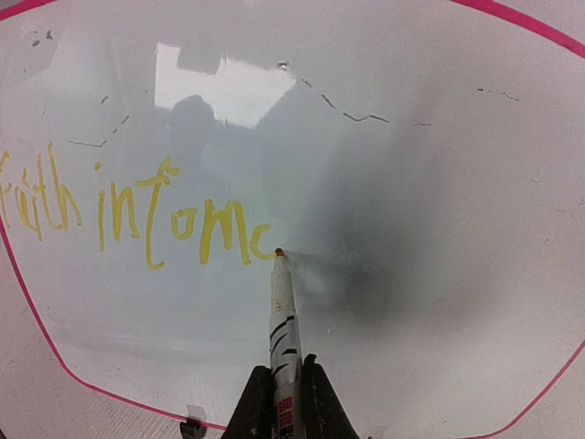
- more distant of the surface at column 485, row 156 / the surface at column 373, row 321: the surface at column 373, row 321
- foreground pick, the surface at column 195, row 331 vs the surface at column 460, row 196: the surface at column 460, row 196
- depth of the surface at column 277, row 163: 11.7 cm
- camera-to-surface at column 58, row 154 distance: 12.3 cm
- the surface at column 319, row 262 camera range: 13.5 cm
